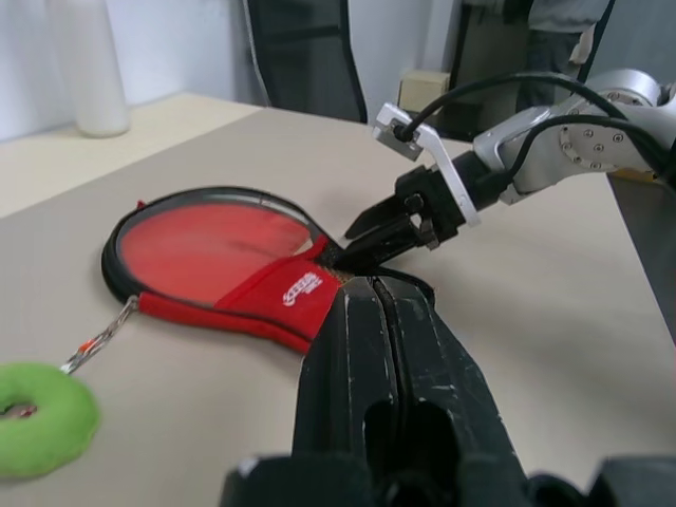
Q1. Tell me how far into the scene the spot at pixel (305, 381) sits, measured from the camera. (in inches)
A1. Approx. 2.7 in

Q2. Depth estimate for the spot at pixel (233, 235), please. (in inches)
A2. Approx. 15.1 in

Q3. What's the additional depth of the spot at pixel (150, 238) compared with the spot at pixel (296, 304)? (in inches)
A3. Approx. 3.4 in

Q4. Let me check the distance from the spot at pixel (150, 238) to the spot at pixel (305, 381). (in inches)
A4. Approx. 13.3 in

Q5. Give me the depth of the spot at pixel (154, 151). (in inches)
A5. Approx. 22.8 in

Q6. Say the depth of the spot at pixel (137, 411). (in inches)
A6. Approx. 9.2 in

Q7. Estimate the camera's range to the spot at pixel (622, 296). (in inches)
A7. Approx. 14.0 in

